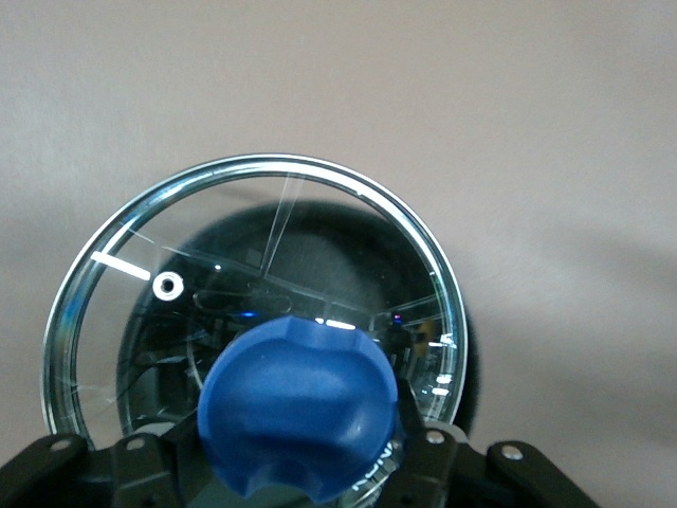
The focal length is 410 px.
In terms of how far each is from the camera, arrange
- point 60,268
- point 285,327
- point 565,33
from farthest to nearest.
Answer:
1. point 565,33
2. point 60,268
3. point 285,327

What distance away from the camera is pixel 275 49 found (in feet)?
0.87

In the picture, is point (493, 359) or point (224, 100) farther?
point (493, 359)

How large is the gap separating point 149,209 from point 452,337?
153mm

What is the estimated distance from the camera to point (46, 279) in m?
0.26

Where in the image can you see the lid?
[127,307]

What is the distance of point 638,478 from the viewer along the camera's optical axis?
11.81 inches

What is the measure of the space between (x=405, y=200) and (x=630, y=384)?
21.5 cm

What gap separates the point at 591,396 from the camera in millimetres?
295

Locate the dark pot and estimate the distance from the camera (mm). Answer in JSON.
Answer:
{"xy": [462, 364], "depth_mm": 196}

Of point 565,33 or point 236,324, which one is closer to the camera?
point 236,324

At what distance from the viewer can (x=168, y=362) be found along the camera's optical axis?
19.1cm

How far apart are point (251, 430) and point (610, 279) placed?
28.2cm

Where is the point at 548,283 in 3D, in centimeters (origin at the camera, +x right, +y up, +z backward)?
(14.7, -1.7, -29.0)

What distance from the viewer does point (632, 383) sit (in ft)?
0.98

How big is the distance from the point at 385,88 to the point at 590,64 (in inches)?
5.86

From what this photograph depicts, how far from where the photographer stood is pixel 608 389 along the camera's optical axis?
11.66 inches

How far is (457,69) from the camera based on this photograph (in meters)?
0.28

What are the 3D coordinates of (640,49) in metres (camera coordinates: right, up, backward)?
(0.213, 0.149, -0.290)
